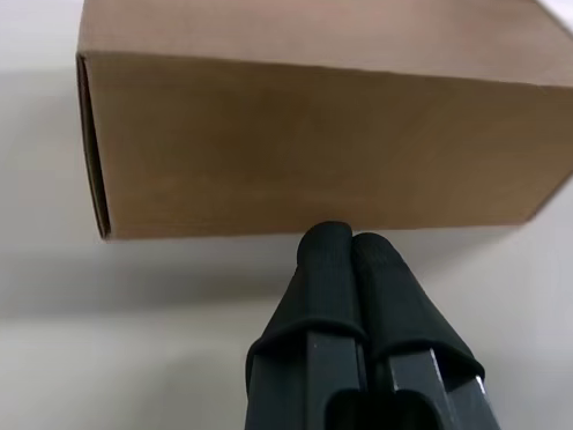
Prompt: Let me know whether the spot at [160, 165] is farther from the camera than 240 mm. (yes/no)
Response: No

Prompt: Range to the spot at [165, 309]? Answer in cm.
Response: 11.8 cm

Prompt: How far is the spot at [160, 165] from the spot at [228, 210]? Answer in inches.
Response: 1.0 in

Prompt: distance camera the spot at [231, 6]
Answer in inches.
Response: 4.2 in

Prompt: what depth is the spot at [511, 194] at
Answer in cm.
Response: 15.2 cm

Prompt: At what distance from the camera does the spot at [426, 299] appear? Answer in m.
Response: 0.071 m

